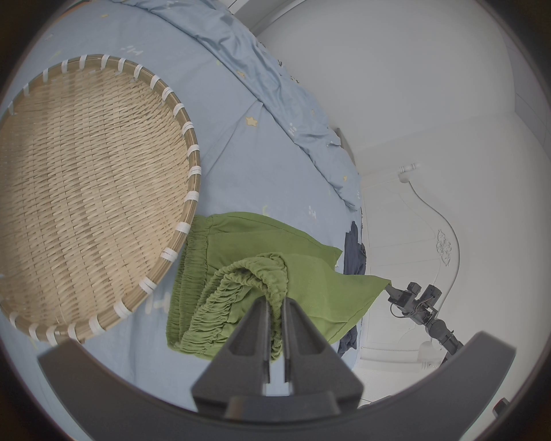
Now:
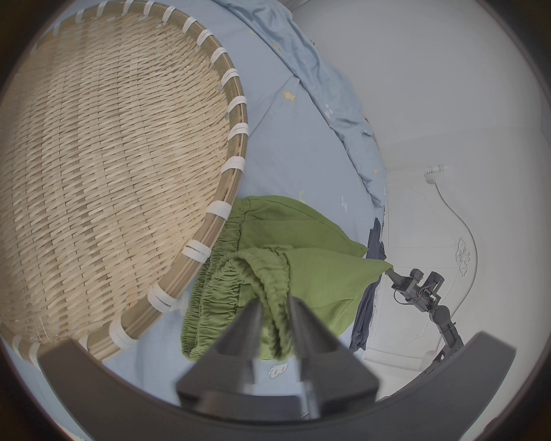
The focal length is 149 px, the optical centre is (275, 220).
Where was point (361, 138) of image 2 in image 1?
[327, 149]
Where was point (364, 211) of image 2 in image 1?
[338, 216]
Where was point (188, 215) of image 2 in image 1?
[165, 232]
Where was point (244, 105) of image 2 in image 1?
[197, 151]
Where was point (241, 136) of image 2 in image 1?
[195, 176]
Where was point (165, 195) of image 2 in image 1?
[148, 219]
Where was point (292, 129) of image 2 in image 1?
[253, 152]
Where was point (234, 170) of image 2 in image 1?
[191, 201]
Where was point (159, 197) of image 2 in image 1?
[144, 221]
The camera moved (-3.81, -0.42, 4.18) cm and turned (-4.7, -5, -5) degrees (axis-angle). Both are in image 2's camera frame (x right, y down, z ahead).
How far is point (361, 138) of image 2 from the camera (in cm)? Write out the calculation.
Same point in image 1: (327, 149)
Lens distortion: too large to triangulate
Depth ≈ 47.0 cm
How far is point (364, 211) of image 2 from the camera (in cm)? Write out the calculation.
Same point in image 1: (338, 216)
Lens distortion: too large to triangulate
Depth ≈ 56.4 cm
